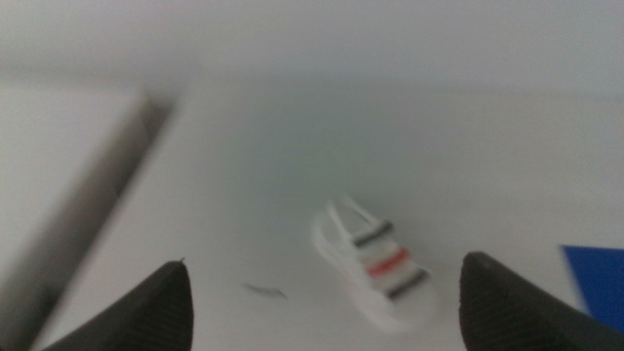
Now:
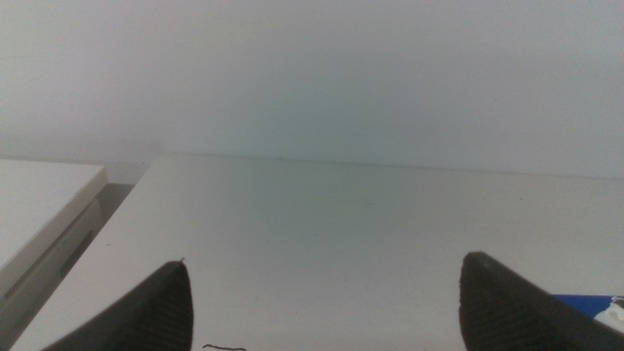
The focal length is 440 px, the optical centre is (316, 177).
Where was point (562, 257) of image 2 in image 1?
[608, 199]
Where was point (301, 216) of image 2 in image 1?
[335, 138]
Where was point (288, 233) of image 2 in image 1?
[320, 159]
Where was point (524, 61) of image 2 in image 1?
out of view
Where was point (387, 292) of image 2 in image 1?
[417, 233]
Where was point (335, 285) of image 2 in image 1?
[365, 223]
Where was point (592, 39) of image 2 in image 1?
out of view
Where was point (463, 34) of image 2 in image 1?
out of view
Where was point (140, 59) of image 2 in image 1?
out of view
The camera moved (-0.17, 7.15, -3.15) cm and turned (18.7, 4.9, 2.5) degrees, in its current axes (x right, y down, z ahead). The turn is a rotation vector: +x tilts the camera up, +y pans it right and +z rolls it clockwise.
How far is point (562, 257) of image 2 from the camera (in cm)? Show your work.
In image 1: (608, 199)
Lens distortion: small
Corrected for the turn = (608, 199) rotated by (-18.7, -4.9, -2.5) degrees = (577, 333)
Parallax in y = 333 - 257 = 76 px
Pixels from centre = 333 - 177 = 156 px
Depth = (focal length · move down - pixels from centre · move ahead) / parallax = (440 · 7.15 - 156 · (-3.15)) / 76 = (3146 - (-491.4)) / 76 = 3637.4 / 76 = 47.9 cm
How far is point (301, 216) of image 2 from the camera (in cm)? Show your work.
In image 1: (335, 138)
Lens distortion: small
Corrected for the turn = (335, 138) rotated by (-18.7, -4.9, -2.5) degrees = (298, 284)
Parallax in y = 284 - 216 = 68 px
Pixels from centre = 284 - 177 = 107 px
Depth = (focal length · move down - pixels from centre · move ahead) / parallax = (440 · 7.15 - 107 · (-3.15)) / 68 = (3146 - (-337.05)) / 68 = 3483.05 / 68 = 51.2 cm
